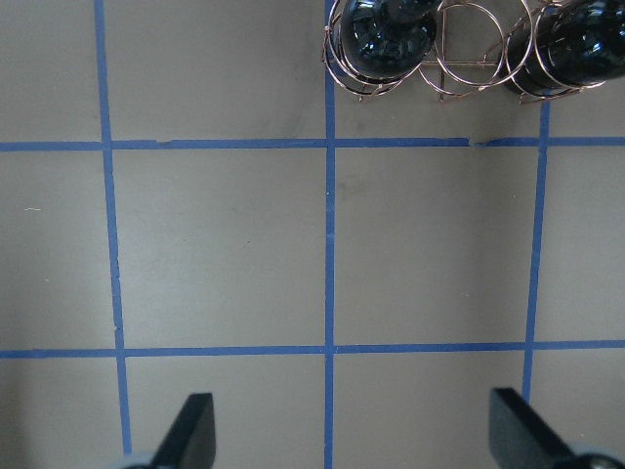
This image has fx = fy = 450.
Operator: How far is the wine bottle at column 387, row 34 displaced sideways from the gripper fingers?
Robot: Right 1.5 inches
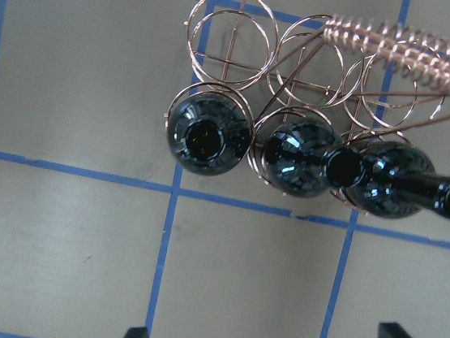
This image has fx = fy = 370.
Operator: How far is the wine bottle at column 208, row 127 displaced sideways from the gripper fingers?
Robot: Left 1.0 inches
